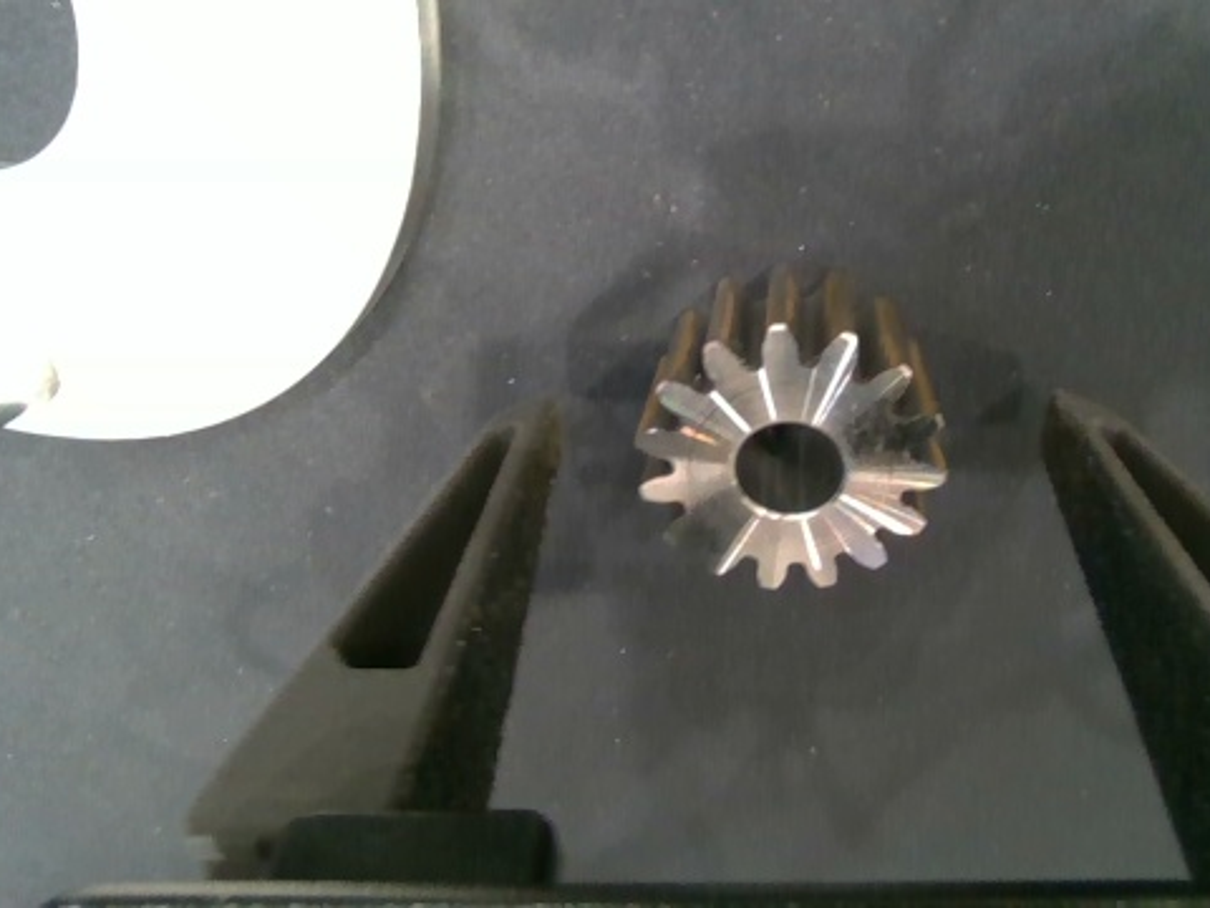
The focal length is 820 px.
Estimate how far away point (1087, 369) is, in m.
0.127
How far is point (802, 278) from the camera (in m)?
0.122
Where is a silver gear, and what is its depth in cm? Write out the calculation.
Position in the image: (790, 394)
Edges: (656, 501), (898, 421)
Apparent size = sqrt((898 - 656)**2 + (501 - 421)**2) = 255 px
True size ~ 3.4 cm
Depth = focal length * true size / apparent size = 820 * 3.4 / 255 = 10.9 cm
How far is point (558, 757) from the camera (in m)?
0.184
